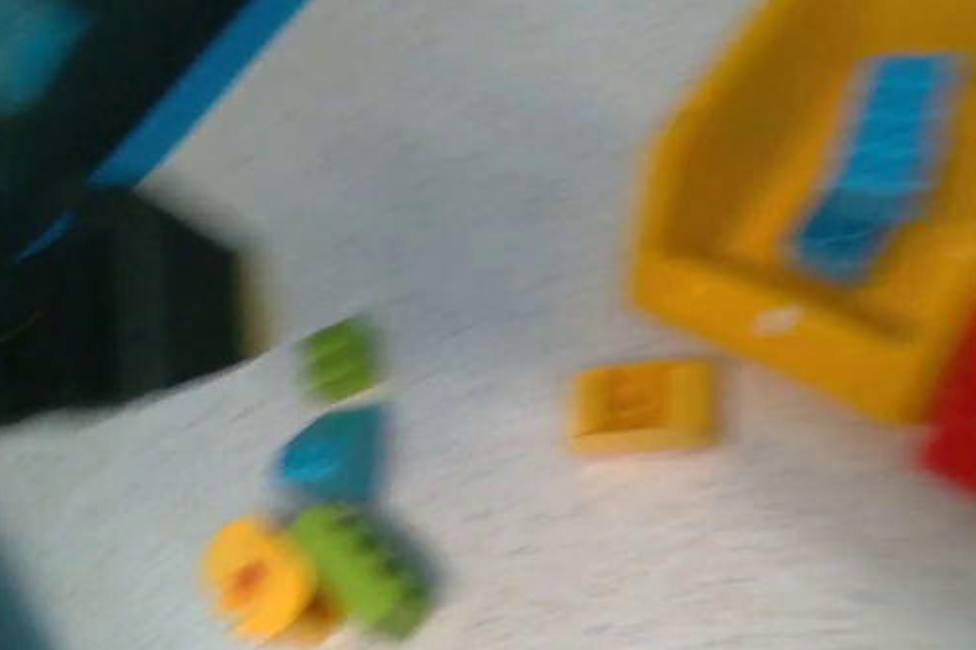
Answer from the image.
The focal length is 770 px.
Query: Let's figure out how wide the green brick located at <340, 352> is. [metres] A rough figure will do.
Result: 0.04
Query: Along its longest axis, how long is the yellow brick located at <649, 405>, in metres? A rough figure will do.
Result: 0.06
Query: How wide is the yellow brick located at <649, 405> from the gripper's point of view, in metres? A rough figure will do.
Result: 0.03
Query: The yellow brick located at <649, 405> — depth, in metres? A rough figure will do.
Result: 0.30
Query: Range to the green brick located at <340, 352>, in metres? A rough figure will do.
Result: 0.38
